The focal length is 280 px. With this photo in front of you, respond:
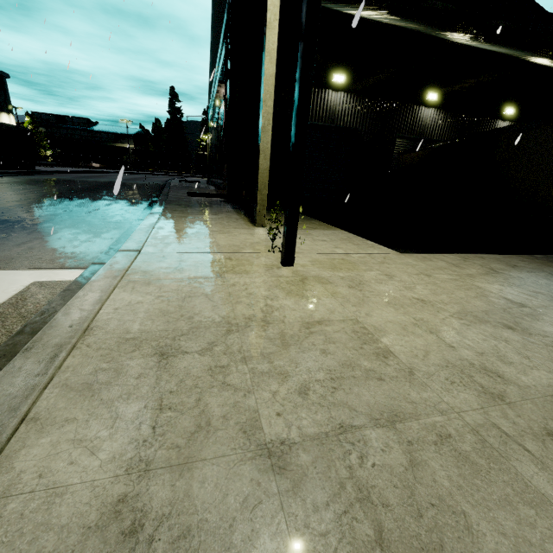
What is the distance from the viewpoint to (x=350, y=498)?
1.25 metres

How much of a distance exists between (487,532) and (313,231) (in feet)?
22.1

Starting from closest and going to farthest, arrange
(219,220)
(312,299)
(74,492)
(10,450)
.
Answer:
(74,492), (10,450), (312,299), (219,220)

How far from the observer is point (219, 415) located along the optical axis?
162cm

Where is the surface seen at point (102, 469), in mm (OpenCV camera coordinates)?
(-808, 896, 1283)

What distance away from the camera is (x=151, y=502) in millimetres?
1174

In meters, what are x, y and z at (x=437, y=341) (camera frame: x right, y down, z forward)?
(1.51, 0.61, 2.59)

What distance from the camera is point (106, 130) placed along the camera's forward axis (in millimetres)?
62906

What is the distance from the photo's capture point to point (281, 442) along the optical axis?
4.87 ft

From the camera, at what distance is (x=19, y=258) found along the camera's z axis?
450 cm

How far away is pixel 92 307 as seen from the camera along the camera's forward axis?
2.64 metres

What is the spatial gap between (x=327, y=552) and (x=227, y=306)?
2.14 meters

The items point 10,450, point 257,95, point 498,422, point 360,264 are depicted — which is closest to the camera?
point 10,450

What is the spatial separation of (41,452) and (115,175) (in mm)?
40265

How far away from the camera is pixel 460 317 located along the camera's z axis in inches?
123

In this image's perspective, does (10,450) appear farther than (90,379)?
No

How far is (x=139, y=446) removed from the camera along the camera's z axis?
1403 millimetres

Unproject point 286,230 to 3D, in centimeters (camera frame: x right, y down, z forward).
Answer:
(15, -70, 416)

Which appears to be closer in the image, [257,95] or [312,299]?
[312,299]

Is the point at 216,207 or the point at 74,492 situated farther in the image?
the point at 216,207

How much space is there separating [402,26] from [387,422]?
14.5m

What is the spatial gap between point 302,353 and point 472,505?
1.27m

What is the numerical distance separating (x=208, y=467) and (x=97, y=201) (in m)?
13.0
